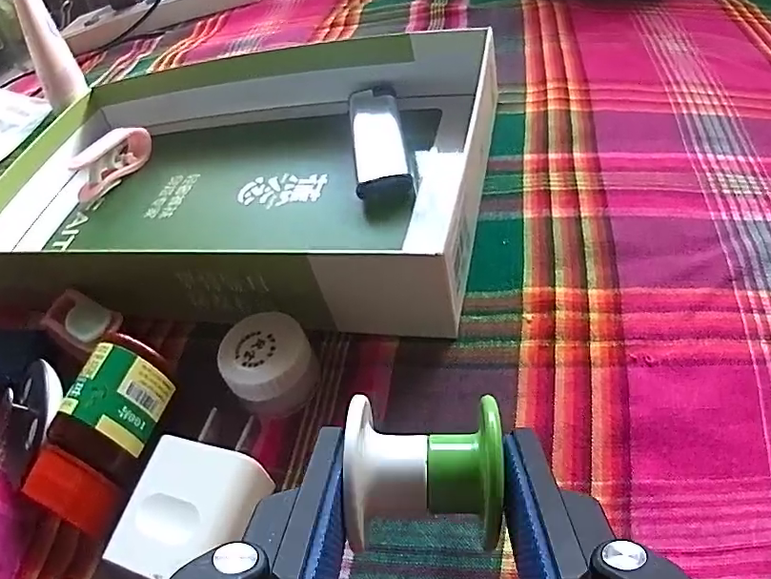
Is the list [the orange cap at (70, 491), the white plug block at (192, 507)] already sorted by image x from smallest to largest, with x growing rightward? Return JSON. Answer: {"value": "yes"}
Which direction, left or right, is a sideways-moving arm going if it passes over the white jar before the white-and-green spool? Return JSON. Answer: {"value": "right"}
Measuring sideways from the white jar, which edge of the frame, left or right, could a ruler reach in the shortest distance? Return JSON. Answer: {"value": "left"}
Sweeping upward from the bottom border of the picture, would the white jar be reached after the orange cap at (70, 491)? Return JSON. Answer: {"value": "yes"}
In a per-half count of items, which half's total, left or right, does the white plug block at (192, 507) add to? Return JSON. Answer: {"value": "left"}
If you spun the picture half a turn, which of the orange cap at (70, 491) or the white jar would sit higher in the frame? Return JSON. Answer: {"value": "the orange cap"}
